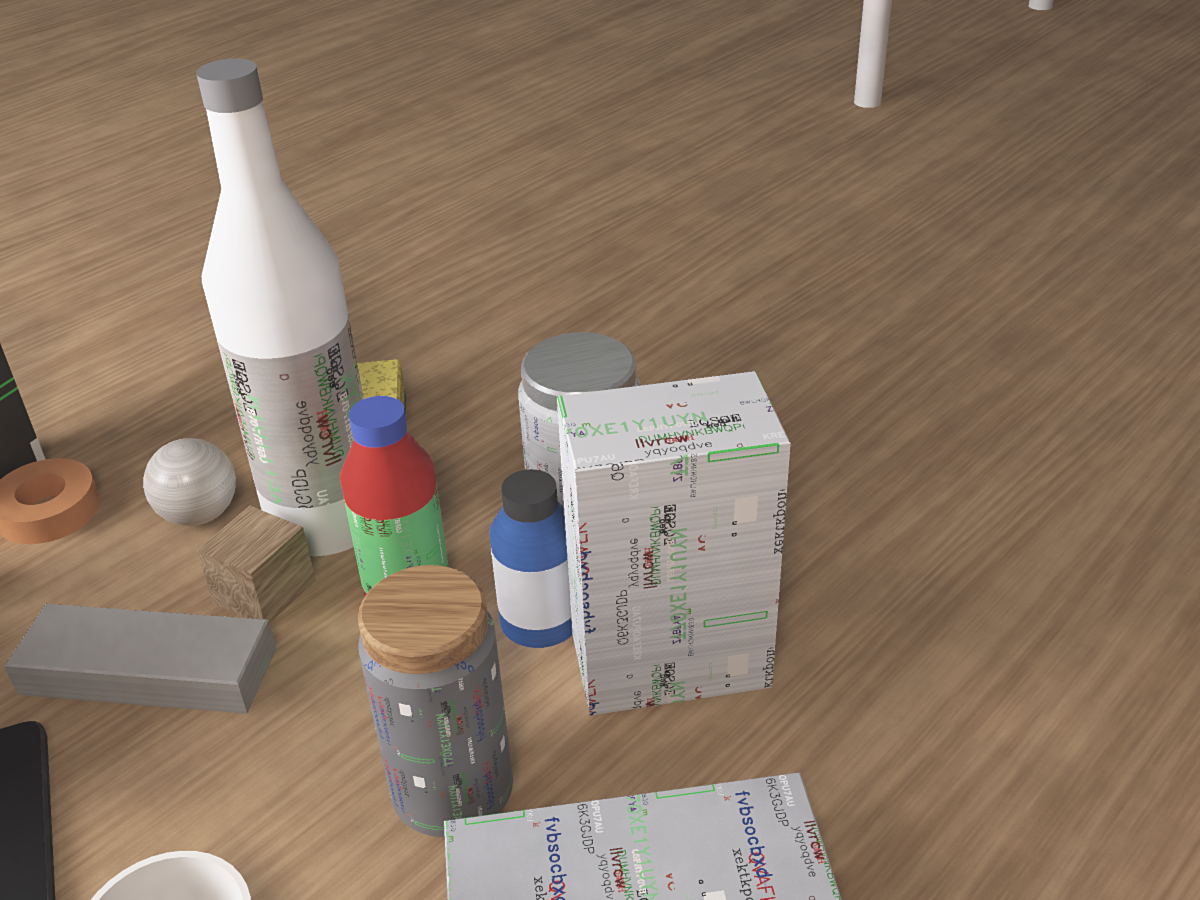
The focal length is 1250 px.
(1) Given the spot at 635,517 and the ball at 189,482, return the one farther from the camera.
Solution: The ball at 189,482
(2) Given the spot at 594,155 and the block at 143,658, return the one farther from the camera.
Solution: The spot at 594,155
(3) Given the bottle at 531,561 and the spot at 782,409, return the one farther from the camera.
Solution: The spot at 782,409
